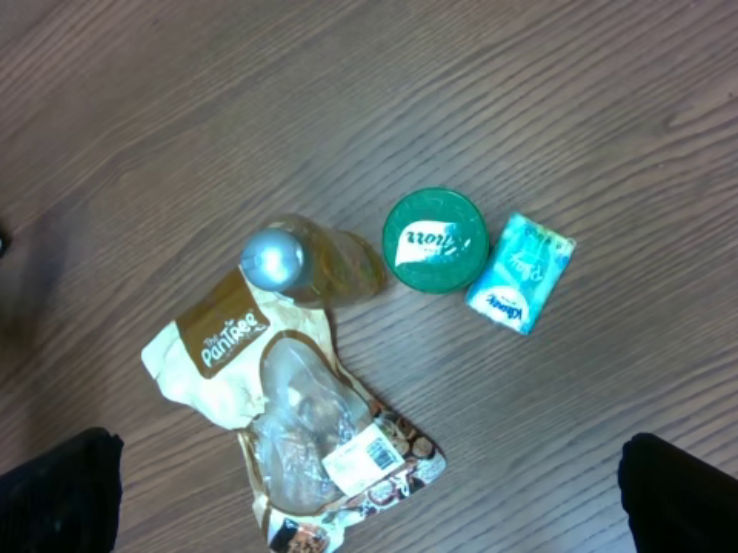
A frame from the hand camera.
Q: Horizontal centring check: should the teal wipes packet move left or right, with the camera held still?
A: left
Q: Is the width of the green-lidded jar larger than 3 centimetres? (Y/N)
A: Y
